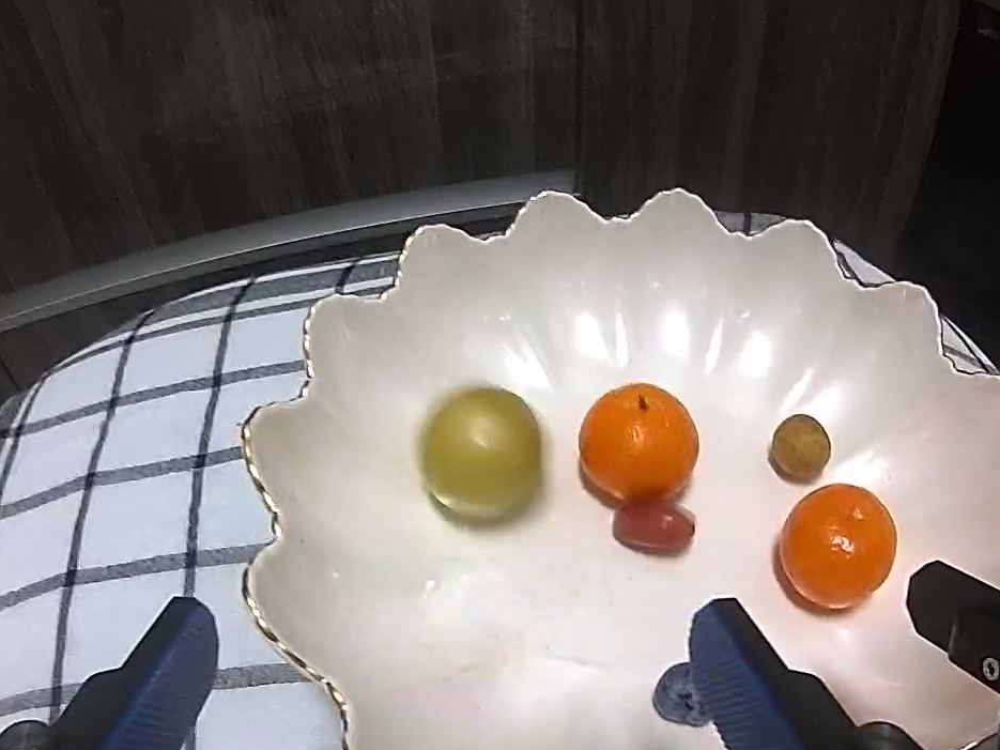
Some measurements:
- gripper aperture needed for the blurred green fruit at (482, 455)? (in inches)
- Roughly 1.8in.
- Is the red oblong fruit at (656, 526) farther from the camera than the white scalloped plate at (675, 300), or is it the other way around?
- The white scalloped plate.
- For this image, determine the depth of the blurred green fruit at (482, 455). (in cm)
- Roughly 22.3cm.
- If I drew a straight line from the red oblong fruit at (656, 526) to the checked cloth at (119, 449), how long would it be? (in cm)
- Roughly 25.0cm.
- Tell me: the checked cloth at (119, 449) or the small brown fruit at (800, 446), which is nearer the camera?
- The small brown fruit.
